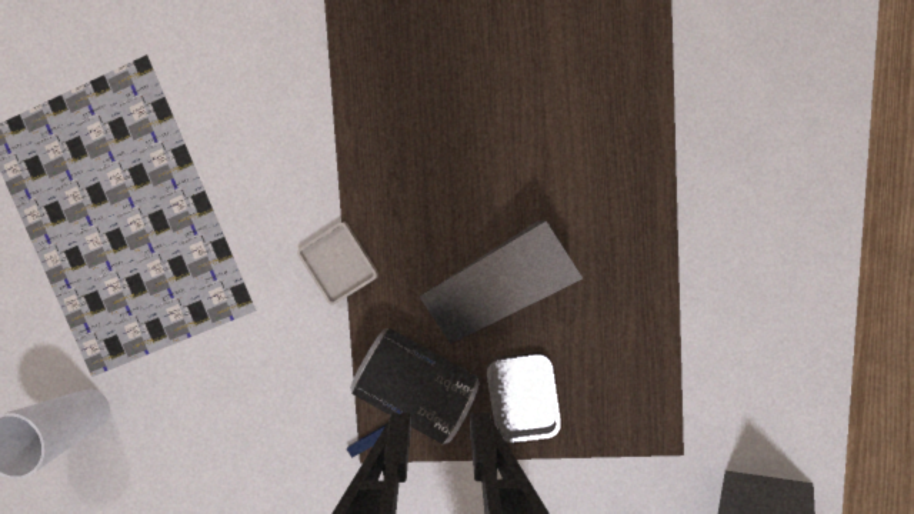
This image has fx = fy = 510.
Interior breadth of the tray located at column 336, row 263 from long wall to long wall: 55 mm
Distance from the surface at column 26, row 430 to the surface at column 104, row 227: 223 mm
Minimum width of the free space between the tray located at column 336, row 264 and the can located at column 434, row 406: 51 mm
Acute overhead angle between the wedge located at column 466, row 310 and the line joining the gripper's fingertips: 33 deg
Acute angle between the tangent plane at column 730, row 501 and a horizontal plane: 90 deg
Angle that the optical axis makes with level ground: 84 deg
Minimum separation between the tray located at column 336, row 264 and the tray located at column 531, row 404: 150 mm
